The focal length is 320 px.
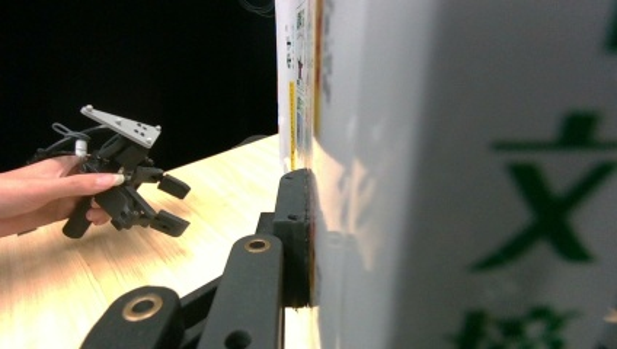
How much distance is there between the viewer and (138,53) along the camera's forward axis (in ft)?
4.16

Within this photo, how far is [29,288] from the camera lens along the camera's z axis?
1.117 ft

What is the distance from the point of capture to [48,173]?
331 millimetres

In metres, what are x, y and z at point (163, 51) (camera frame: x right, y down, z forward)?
(-0.609, -0.521, 1.334)

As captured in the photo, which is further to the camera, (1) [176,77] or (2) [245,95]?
(2) [245,95]

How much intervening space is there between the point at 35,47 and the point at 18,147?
1.163 ft

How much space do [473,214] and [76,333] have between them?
37.8cm

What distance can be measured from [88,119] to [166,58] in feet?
1.32

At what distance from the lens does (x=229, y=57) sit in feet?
5.11

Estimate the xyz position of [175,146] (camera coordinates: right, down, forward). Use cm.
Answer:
(-65.2, -13.9, 155.9)

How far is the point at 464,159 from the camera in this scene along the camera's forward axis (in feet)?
0.13

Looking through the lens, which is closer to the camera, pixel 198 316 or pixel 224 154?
pixel 198 316

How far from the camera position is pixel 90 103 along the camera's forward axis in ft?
3.99

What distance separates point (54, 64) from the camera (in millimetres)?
1089

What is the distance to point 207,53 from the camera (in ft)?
4.83

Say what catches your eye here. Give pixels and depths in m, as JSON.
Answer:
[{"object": "book", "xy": [473, 146], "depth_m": 0.039}]

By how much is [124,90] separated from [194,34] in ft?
1.28
